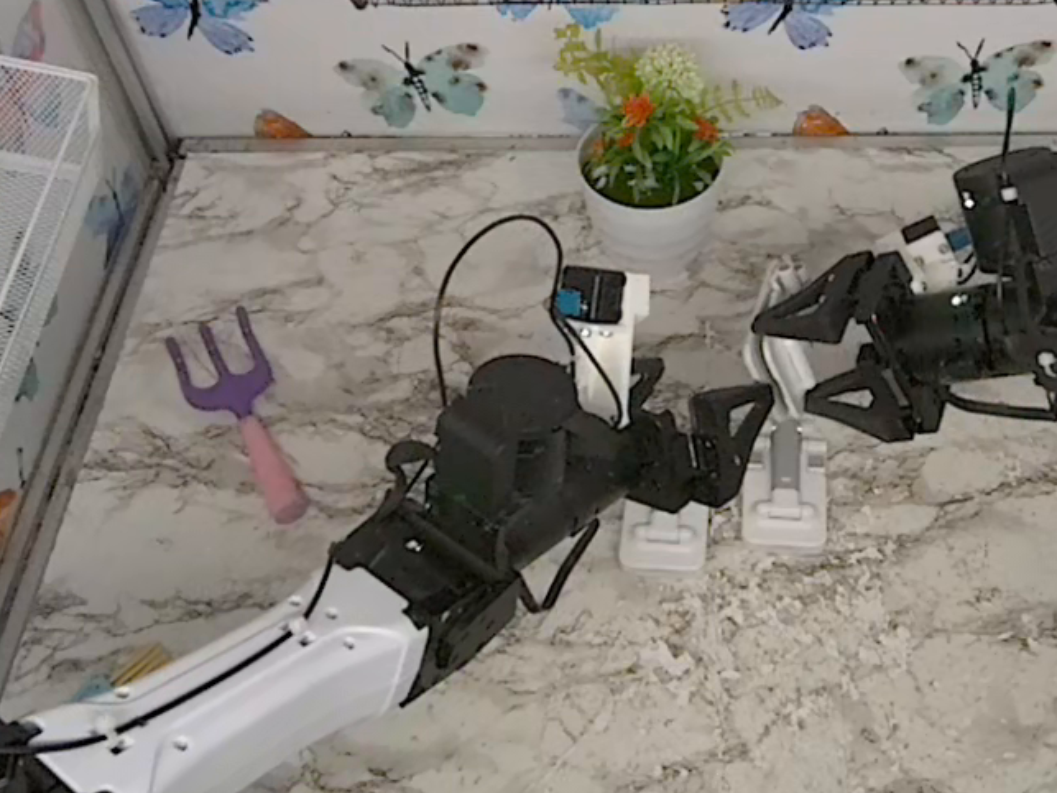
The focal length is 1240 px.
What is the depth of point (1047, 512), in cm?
98.5
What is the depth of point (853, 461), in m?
1.010
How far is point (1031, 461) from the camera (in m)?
1.014
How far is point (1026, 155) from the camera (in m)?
0.703
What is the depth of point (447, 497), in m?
0.641
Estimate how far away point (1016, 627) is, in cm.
92.0
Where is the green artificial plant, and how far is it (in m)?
(664, 142), 0.983 m
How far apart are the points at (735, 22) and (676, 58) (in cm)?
13.7
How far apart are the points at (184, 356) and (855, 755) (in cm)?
64.5
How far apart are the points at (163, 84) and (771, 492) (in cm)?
72.3
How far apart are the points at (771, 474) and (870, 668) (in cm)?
16.3
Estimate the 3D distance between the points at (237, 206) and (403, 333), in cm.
23.7
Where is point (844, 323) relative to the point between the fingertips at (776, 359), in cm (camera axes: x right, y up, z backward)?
3.6, 2.7, 7.0
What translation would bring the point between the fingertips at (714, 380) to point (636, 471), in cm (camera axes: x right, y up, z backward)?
-4.7, -4.5, 8.6
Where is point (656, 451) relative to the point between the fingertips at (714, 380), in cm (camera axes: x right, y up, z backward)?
-3.5, -3.1, 9.8
